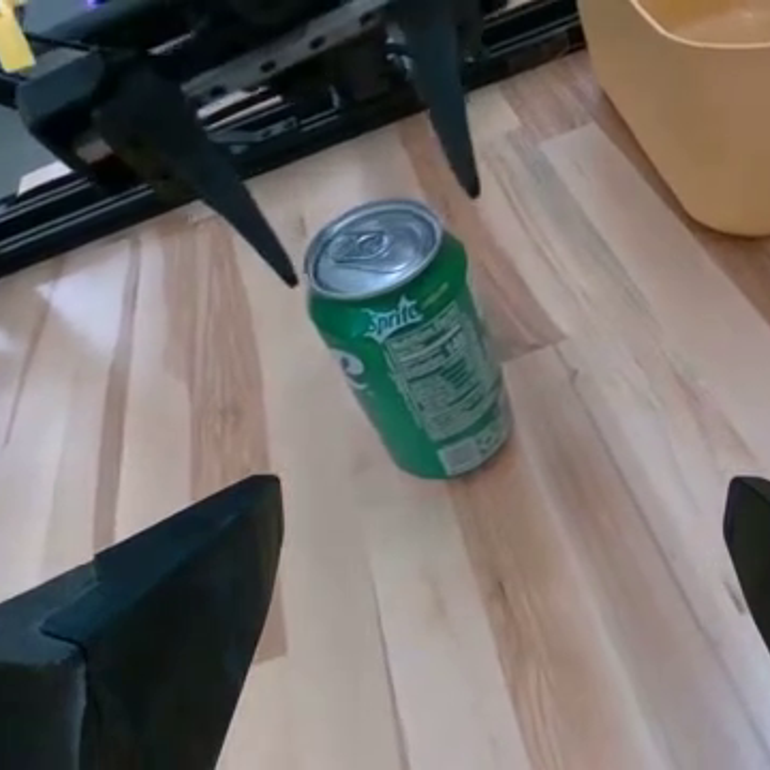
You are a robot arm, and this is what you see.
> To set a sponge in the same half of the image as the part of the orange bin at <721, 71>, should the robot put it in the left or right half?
right
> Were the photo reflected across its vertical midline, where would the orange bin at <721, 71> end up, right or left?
left
